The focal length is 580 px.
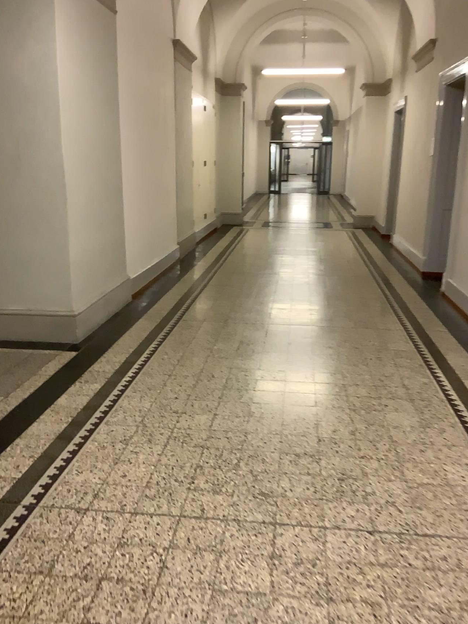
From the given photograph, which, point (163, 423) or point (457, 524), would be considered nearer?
point (457, 524)

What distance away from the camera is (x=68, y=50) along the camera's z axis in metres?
4.45

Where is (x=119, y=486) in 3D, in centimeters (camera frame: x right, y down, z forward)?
(-52, 80, 268)

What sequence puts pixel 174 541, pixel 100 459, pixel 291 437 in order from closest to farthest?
1. pixel 174 541
2. pixel 100 459
3. pixel 291 437

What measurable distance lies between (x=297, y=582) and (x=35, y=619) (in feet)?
2.92

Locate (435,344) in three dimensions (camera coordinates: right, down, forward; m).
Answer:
(1.62, 0.26, 4.67)

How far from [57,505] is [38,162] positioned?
111 inches

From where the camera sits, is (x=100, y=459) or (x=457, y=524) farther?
(x=100, y=459)

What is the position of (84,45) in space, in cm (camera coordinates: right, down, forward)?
(-121, -215, 467)

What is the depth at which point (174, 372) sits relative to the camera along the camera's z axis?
411 centimetres

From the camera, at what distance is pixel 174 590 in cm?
206

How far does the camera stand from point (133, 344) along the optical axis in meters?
4.70

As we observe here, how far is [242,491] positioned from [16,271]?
290 centimetres

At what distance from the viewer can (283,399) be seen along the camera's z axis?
369cm

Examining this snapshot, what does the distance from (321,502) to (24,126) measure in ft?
11.3

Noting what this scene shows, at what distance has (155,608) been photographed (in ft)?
6.48

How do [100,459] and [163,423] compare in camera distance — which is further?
[163,423]

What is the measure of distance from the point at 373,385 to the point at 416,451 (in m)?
0.90

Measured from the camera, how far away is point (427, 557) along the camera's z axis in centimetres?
223

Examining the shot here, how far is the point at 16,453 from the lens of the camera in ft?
9.71

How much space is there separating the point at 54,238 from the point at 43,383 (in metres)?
1.22

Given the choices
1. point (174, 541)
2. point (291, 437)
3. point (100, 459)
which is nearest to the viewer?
point (174, 541)

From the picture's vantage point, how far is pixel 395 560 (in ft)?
7.27
